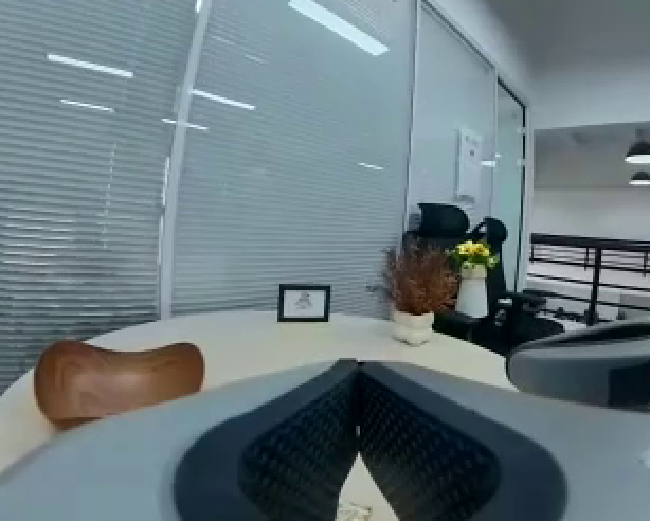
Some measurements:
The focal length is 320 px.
<question>What is the depth value of the spot at column 274, row 479? Measure in centimetres. No need to be exact. Use a full sentence.</question>
<answer>The range from the camera to the spot at column 274, row 479 is 7cm.</answer>
<question>Which sits closer to the camera, the spot at column 263, row 306 or the spot at column 386, row 90, in this frame? Use a full sentence.</question>
<answer>Of the spot at column 263, row 306 and the spot at column 386, row 90, the one in front from the camera's view is the spot at column 263, row 306.</answer>
<question>Using depth, how far is the spot at column 274, row 479 from the spot at column 263, row 306? Measure in centimetres. No need to be exact. Use a full sentence.</question>
<answer>A string stretched from the spot at column 274, row 479 to the spot at column 263, row 306 would measure 108cm.</answer>
